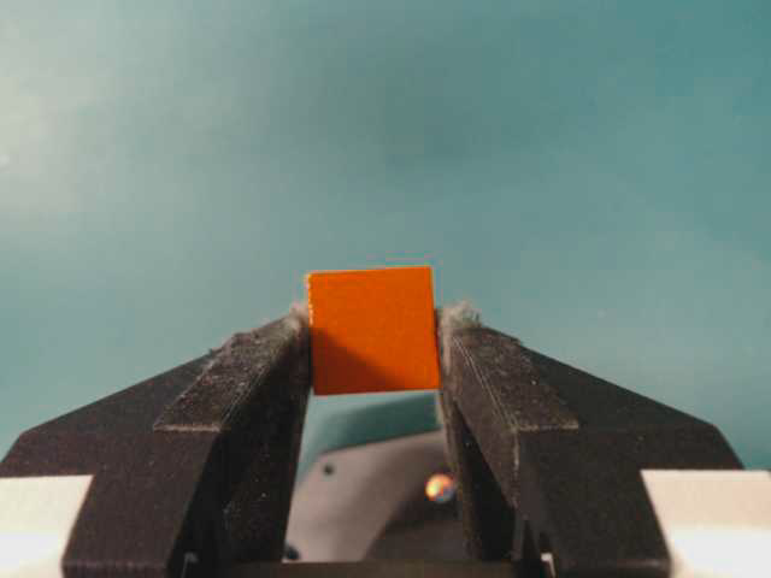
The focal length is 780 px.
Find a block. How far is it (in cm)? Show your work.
Pixel: (374, 324)
Edge pixels: (311, 334), (434, 327)
Span in the image = √((434 − 311)² + (334 − 327)²) = 123 px
Real span ≈ 2.4 cm
Distance = focal length × real span ÷ span in the image = 780 × 2.4 ÷ 123 = 15.2 cm
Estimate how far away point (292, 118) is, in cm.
36.1
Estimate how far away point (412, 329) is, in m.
0.156
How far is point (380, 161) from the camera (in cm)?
35.7
